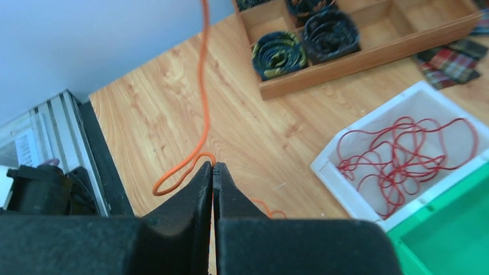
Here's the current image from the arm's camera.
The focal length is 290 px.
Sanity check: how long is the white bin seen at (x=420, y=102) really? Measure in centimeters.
It measures roughly 18.5 cm.
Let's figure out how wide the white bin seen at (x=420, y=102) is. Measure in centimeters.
Best guess: 12.1 cm.
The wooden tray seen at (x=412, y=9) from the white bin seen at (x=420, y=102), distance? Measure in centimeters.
I get 22.7 cm.
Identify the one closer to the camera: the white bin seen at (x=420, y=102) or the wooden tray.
It's the white bin.
